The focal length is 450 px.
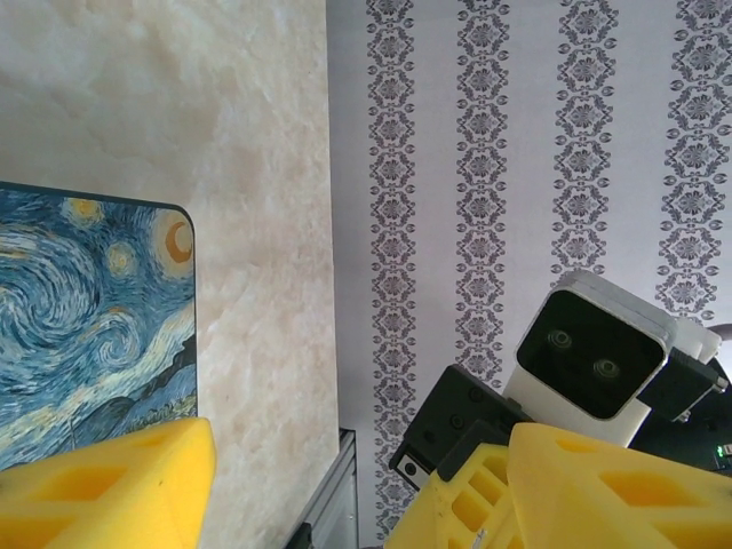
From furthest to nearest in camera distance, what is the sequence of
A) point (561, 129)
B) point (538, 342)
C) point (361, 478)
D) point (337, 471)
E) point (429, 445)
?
1. point (361, 478)
2. point (337, 471)
3. point (561, 129)
4. point (429, 445)
5. point (538, 342)

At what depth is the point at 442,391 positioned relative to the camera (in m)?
0.198

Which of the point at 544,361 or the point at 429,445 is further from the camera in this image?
the point at 429,445

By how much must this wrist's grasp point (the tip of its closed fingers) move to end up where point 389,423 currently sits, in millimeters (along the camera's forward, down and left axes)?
(656, 208, -51)

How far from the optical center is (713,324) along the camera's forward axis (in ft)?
1.958

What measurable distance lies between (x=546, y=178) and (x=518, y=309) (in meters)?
0.191

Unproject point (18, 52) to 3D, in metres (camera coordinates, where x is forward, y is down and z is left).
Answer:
(0.215, -0.109, 0.164)

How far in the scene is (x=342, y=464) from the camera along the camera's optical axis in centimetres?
70.8

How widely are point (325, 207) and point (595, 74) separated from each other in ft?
1.321

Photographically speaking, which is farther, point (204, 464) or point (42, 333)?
point (42, 333)

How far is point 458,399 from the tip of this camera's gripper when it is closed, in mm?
111

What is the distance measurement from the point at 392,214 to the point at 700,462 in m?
0.533

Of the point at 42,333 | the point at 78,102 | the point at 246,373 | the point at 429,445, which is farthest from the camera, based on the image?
the point at 246,373

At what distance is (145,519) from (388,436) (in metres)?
0.730

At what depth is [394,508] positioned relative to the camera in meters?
0.766

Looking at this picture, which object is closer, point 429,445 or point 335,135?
point 429,445

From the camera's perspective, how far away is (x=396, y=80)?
669mm

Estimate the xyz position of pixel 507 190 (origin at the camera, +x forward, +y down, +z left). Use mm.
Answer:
(648, -127, -215)

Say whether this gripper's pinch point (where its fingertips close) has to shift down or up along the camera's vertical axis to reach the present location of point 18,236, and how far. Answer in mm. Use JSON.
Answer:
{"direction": "up", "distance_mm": 48}

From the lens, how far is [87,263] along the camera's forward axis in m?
0.167

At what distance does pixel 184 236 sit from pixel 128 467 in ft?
0.541

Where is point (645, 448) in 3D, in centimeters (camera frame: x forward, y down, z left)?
(22.0, 8.4, -14.2)

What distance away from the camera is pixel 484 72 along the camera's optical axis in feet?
2.079

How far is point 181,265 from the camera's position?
0.218m

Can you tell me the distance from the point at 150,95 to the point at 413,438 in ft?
0.892

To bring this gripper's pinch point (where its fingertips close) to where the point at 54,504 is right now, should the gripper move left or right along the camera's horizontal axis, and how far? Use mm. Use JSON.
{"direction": "left", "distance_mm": 42}

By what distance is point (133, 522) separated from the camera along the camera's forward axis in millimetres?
63
